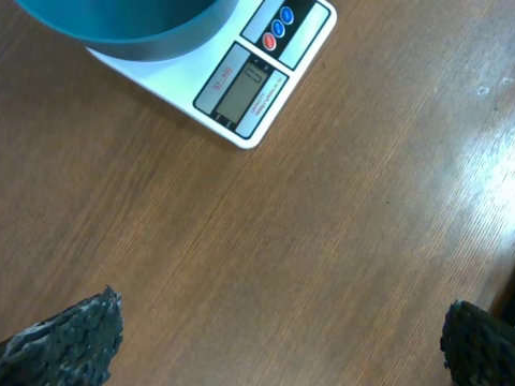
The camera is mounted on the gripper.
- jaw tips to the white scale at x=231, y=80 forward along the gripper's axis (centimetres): 23.6
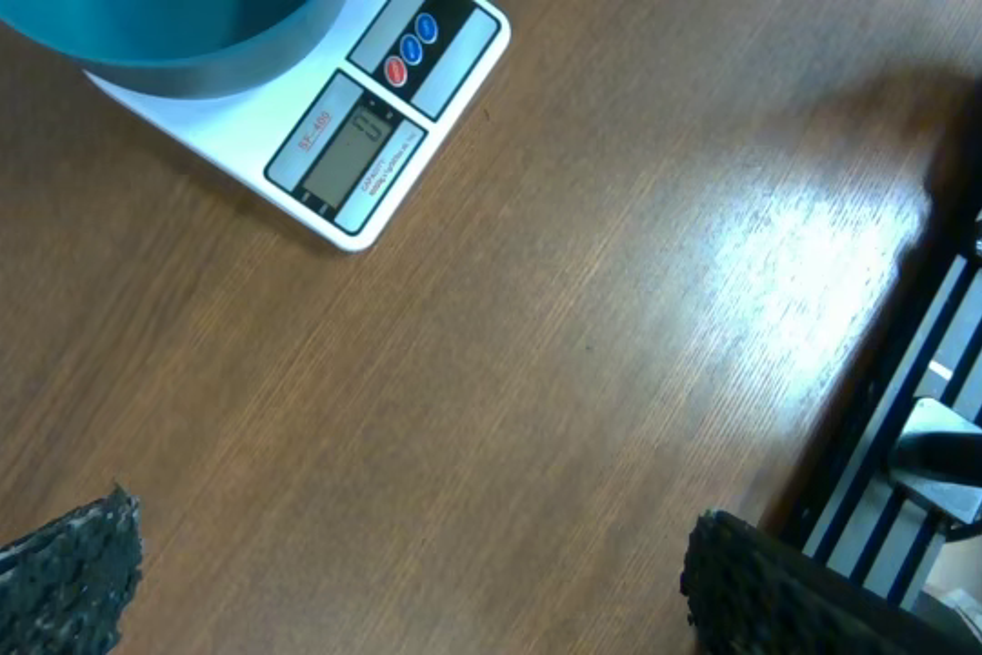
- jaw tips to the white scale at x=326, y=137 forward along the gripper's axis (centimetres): 23.6
